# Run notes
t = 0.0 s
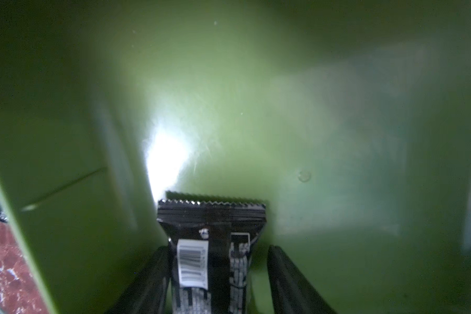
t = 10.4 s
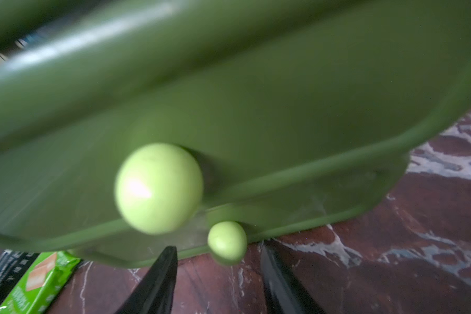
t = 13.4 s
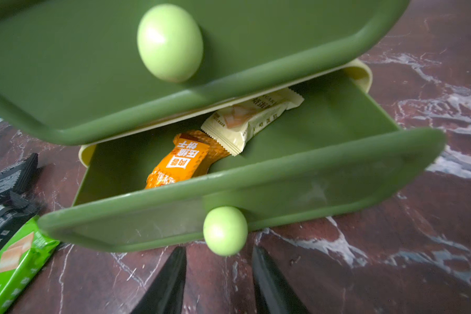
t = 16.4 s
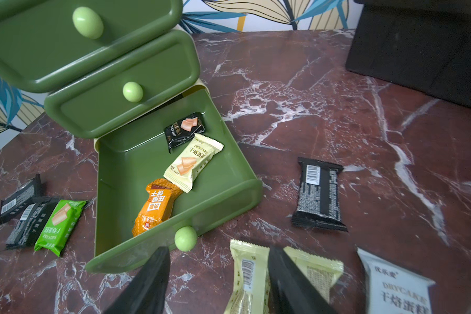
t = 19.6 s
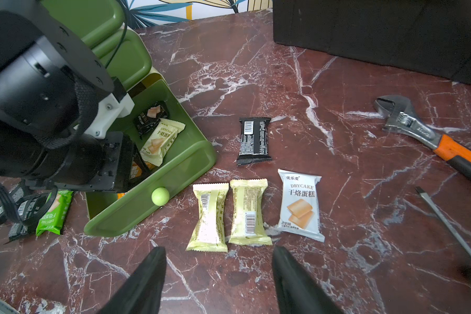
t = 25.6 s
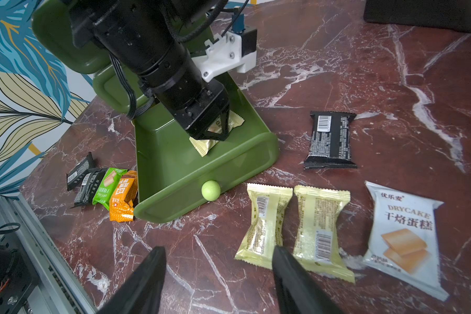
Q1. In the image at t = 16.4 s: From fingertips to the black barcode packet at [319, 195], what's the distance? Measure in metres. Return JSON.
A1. {"result_m": 0.164}

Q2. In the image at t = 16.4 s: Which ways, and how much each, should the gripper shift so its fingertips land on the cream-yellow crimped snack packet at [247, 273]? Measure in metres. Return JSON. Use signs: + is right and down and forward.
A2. {"right_m": 0.028, "down_m": 0.088, "forward_m": 0.044}

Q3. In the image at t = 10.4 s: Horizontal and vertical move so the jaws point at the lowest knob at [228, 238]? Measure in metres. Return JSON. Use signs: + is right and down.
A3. {"right_m": 0.004, "down_m": -0.011}

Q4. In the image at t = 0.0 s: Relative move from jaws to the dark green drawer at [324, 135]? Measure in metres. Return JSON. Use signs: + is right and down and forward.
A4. {"right_m": 0.050, "down_m": -0.058, "forward_m": 0.016}

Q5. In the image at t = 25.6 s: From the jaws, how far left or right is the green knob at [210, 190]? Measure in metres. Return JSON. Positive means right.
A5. {"right_m": -0.010}

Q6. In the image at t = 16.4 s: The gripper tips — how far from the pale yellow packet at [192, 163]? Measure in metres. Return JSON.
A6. {"result_m": 0.179}

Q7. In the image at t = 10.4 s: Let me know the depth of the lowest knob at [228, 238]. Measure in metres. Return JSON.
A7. {"result_m": 0.091}

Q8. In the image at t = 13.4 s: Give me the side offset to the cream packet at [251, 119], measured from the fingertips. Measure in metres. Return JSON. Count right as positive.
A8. {"right_m": 0.027}

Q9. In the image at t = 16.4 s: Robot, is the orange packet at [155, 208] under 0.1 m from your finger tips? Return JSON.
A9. {"result": false}

